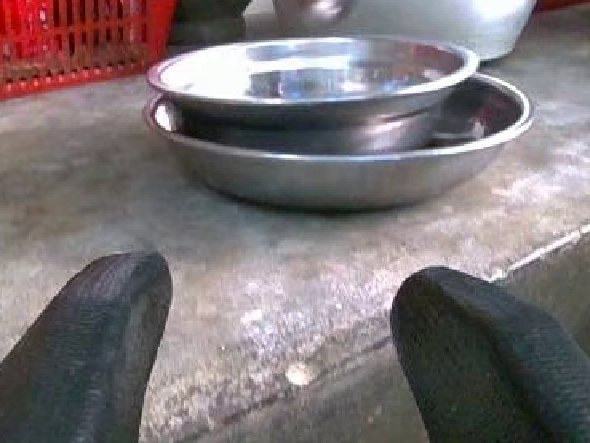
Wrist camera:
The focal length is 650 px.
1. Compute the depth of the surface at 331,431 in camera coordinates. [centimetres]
About 17.7 cm
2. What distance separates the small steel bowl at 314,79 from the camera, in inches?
About 13.0 in
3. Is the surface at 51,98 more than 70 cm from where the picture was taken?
No
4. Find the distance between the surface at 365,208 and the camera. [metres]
About 0.239 m
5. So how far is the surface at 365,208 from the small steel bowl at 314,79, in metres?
About 0.114 m
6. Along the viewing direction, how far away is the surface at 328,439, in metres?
About 0.177 m
